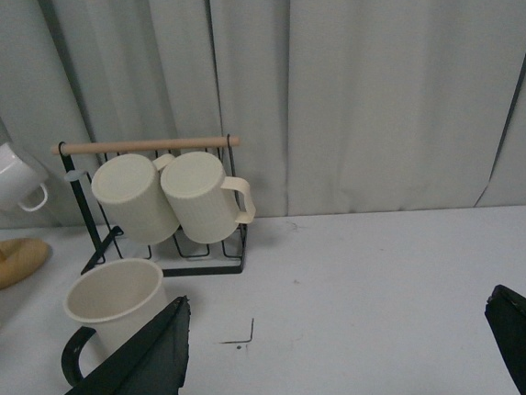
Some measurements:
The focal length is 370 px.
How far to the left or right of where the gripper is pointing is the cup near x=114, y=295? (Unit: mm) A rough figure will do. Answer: Left by 211 millimetres.
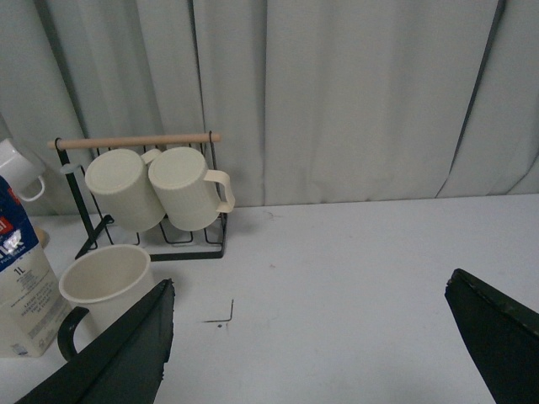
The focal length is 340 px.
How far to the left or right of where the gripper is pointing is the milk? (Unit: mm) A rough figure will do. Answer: Left by 266 millimetres.
